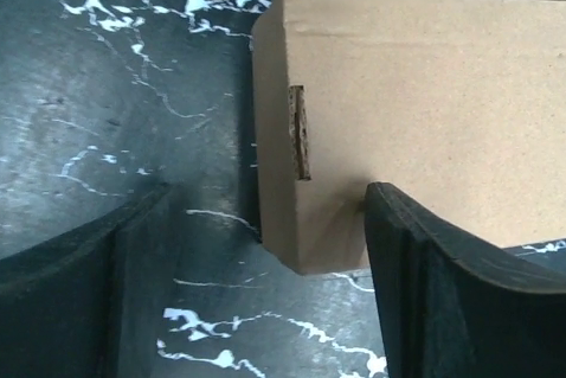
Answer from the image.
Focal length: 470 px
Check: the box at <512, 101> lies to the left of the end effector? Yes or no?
No

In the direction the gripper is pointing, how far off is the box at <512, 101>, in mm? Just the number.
36

